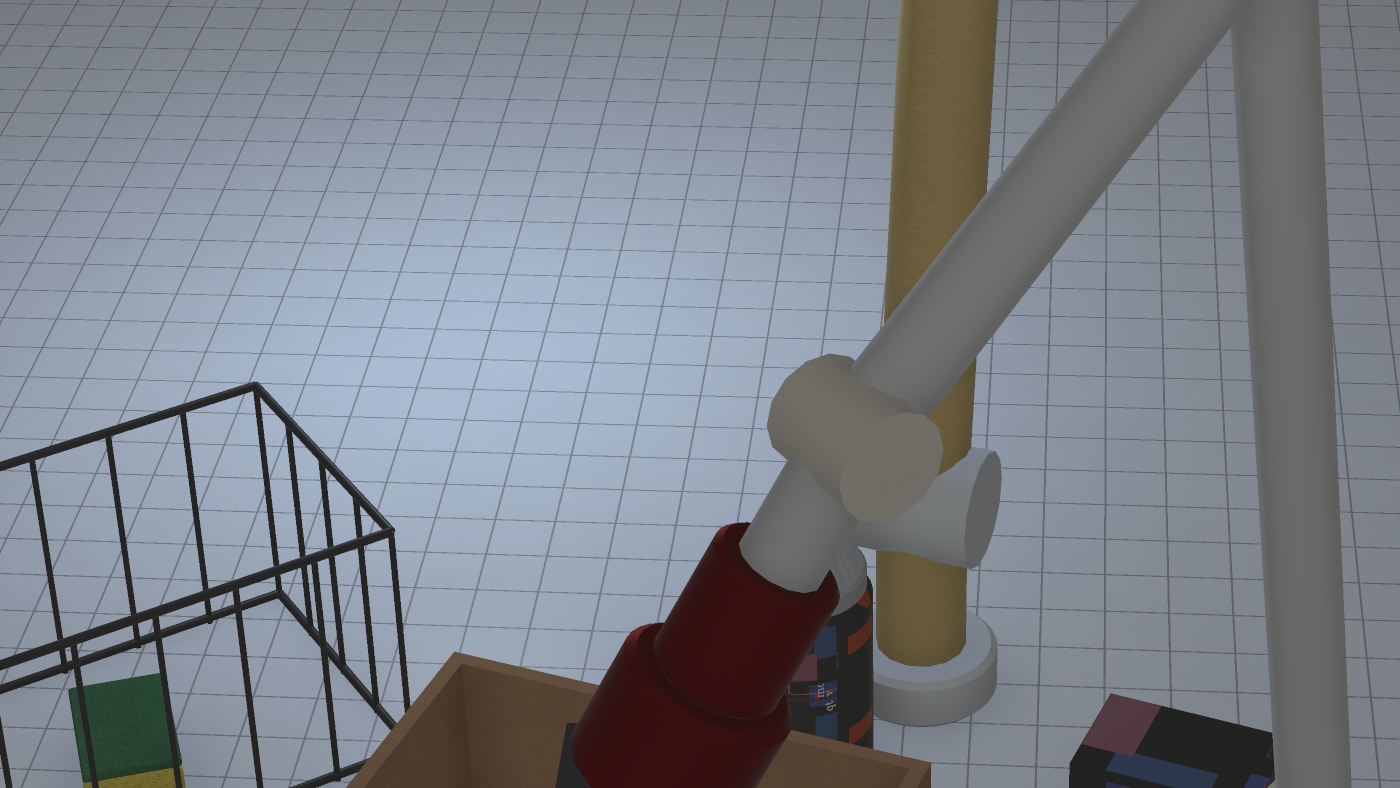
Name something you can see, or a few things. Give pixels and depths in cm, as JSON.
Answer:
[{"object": "sponge", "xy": [126, 734], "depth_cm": 212.9}]

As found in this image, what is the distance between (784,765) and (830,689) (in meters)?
0.09

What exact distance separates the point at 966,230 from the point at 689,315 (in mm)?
1126

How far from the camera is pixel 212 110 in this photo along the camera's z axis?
2.92 meters

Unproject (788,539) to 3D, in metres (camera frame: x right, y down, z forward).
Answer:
(0.038, 0.062, 1.483)

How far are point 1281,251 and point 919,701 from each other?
60.2 cm

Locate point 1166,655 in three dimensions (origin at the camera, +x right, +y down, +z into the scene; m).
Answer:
(0.301, 0.169, 2.230)

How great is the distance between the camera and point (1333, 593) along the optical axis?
1762 millimetres

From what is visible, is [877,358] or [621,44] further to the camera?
[621,44]

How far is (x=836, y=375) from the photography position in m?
1.48

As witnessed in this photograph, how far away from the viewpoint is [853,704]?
81.92 inches

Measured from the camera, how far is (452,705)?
2043 millimetres

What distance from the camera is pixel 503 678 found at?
2.04 metres

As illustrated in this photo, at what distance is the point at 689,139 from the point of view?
2851 millimetres

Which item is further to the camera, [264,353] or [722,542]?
[264,353]

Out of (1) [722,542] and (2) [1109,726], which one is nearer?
(1) [722,542]

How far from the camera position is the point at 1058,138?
1498 millimetres

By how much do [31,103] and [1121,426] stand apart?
102.8cm
